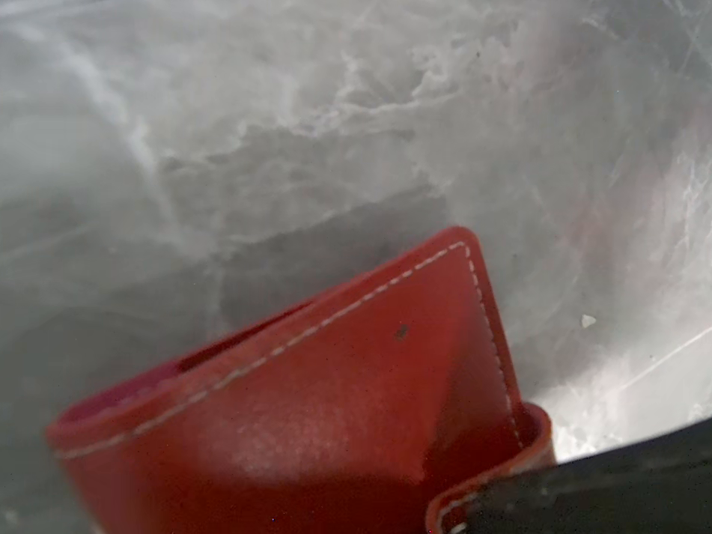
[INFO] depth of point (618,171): 5.5 inches.
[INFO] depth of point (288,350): 3.3 inches.
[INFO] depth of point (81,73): 3.4 inches.
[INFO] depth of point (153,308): 3.6 inches.
